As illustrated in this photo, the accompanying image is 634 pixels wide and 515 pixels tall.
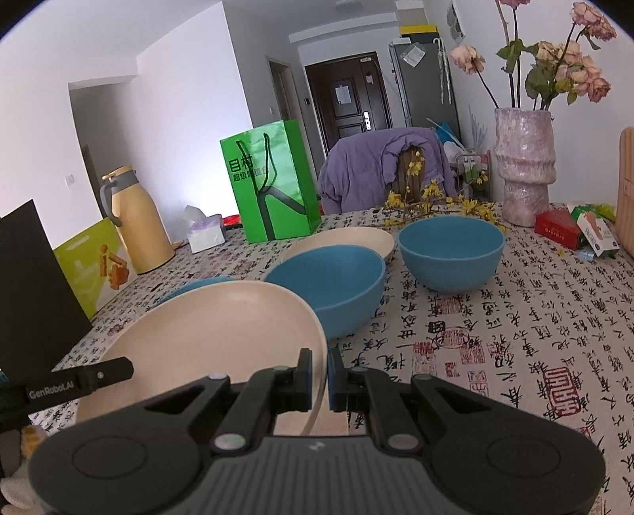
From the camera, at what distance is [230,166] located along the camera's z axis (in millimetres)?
661

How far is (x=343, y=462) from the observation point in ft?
0.16

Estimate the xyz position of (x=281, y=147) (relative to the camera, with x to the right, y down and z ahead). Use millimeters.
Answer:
(-82, -311, 607)

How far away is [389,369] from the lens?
11.72 inches

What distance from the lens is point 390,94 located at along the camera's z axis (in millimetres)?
4072

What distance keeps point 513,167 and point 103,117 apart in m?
4.86

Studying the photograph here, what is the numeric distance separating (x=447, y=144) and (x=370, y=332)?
2.28m

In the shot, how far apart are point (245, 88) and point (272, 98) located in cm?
67.0

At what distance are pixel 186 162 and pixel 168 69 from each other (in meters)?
1.26

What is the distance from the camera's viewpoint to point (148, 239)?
751 mm

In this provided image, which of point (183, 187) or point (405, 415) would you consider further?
point (183, 187)

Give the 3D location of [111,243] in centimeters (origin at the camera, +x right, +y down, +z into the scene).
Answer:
(-57.7, -11.9, 67.2)

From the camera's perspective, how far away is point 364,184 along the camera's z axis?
48.72 inches

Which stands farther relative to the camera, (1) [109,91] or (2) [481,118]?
(1) [109,91]

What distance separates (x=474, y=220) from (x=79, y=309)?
2.688 ft

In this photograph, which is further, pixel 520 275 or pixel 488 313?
pixel 520 275

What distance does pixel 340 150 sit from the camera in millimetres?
1250

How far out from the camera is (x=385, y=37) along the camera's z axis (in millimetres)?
3484

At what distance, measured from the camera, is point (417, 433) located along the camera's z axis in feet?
0.19

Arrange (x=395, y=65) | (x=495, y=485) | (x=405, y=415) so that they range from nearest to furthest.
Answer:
1. (x=495, y=485)
2. (x=405, y=415)
3. (x=395, y=65)

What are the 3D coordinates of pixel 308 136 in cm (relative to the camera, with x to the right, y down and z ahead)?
(-14.4, -243.2, 435.8)

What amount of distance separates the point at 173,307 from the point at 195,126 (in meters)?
3.41

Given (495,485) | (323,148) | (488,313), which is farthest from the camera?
(323,148)
